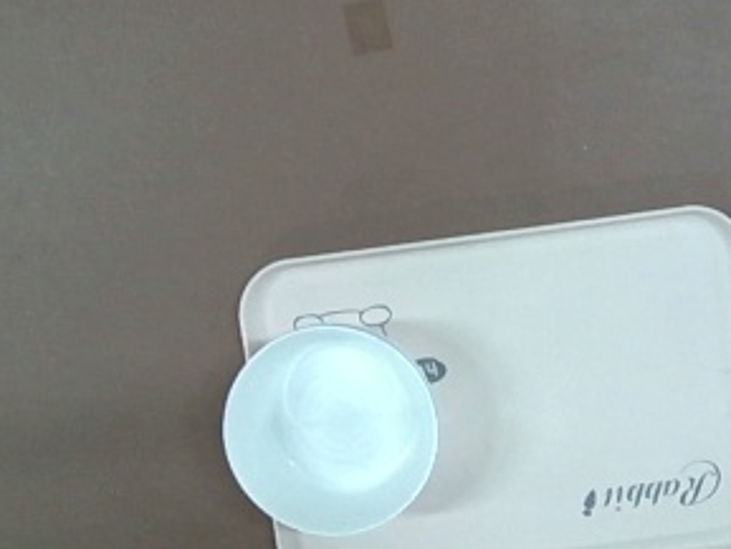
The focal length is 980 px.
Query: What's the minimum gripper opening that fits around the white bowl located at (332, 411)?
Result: Just about 11.9 cm.
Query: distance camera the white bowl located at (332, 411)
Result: It's 58.1 cm away.
